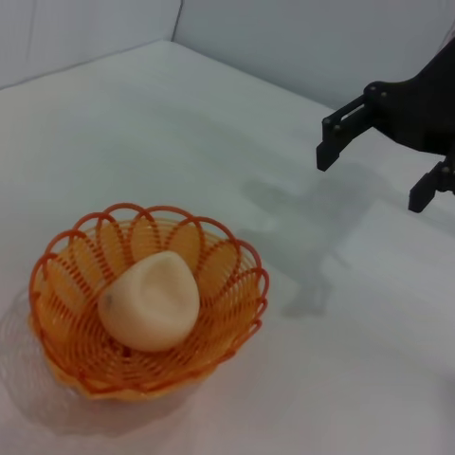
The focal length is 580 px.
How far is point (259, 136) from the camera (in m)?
0.69
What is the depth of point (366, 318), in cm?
45.6
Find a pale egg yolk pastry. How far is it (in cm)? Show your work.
Position in the image: (149, 301)
Edge pixels: (112, 337), (193, 277)
Size in the image = sqrt((193 - 112)^2 + (337 - 277)^2) = 101 px
Physical size: about 6.3 cm
Distance from the camera = focal length * physical size / size in the image = 580 * 6.3 / 101 = 36.2 cm
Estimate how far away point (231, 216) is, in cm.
52.3
